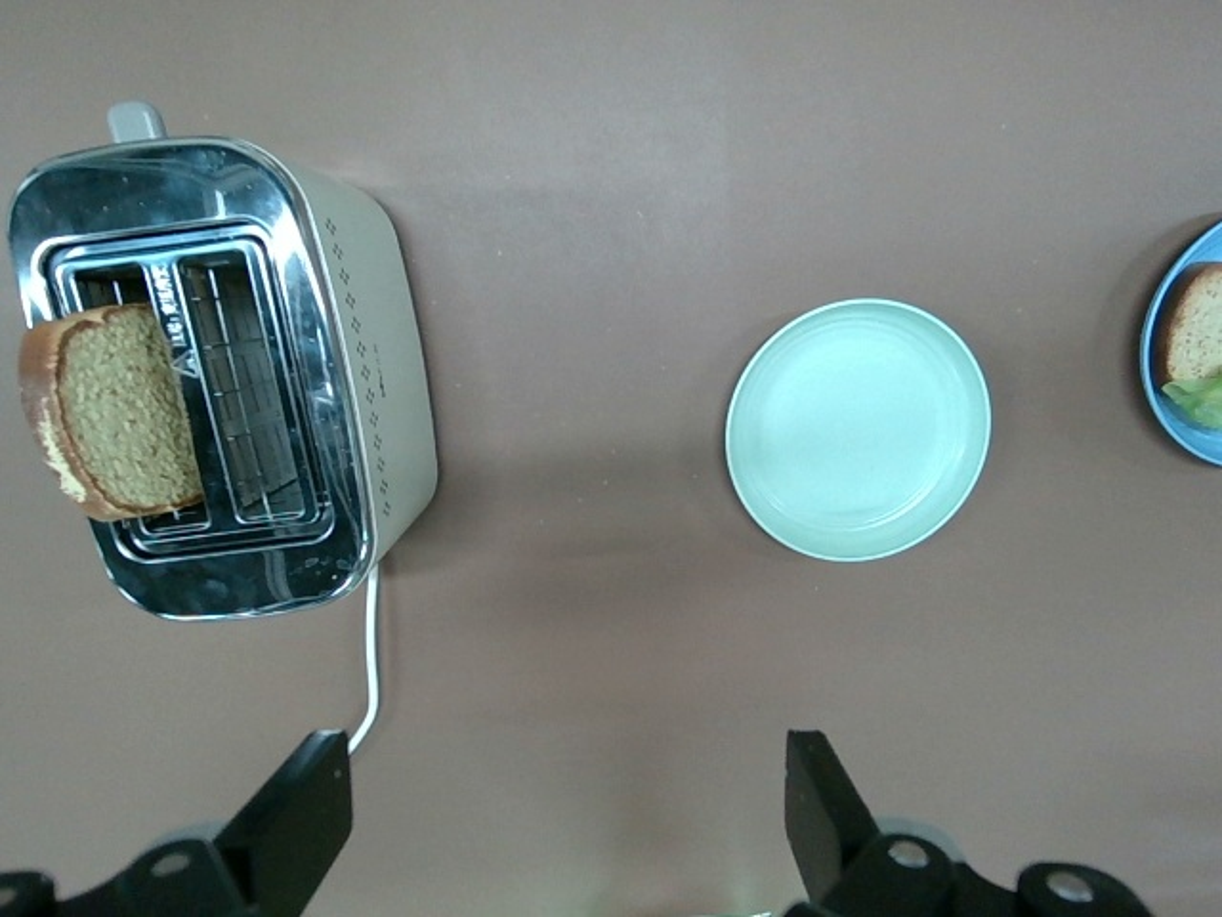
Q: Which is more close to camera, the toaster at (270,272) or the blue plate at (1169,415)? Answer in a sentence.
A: That would be the toaster.
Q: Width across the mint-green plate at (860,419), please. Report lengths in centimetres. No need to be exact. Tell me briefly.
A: 20 cm, roughly.
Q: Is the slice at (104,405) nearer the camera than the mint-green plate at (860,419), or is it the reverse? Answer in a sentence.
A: The slice is closer to the camera.
